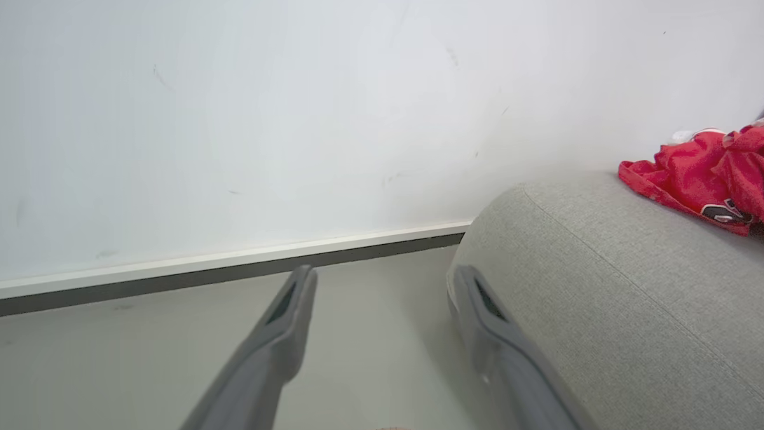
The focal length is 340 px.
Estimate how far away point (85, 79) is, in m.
0.39
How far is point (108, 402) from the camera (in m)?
0.47
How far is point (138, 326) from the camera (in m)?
0.57
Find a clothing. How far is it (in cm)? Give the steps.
Position in the image: (735, 177)
Edges: (717, 225), (750, 124)
Size in pixels = √((750 - 717)² + (225 - 124)²) = 106 px
Physical size ≈ 12.2 cm
Distance from the camera = focal length × physical size / size in pixels = 340 × 12.2 / 106 = 39.1 cm
